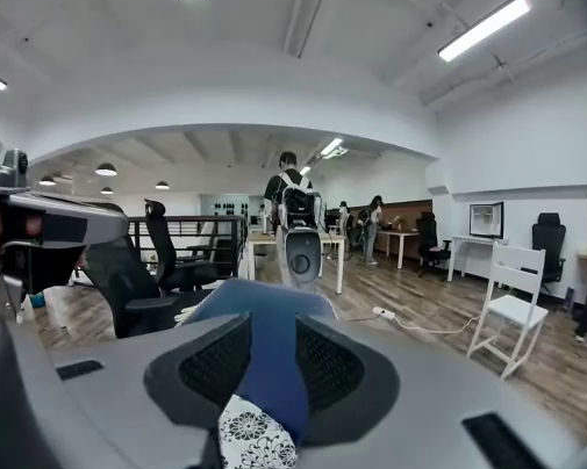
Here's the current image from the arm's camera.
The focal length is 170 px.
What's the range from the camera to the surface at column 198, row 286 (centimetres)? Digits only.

129.0

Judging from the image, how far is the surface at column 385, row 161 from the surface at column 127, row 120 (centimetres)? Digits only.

502.8

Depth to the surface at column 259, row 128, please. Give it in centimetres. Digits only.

184.9

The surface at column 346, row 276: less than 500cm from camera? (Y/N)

Y.

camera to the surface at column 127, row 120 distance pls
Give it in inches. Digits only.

52.0

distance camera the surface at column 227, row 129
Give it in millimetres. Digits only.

1801

